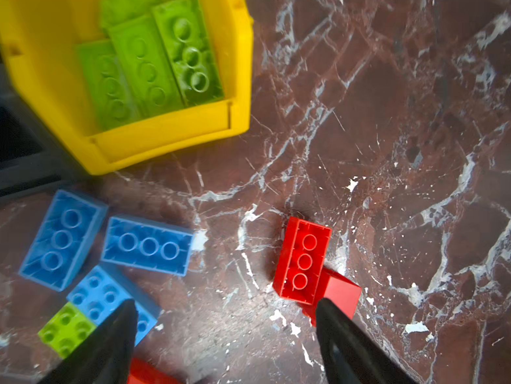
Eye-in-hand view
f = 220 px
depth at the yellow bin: 5 in
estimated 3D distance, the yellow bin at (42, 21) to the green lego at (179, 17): 3 in
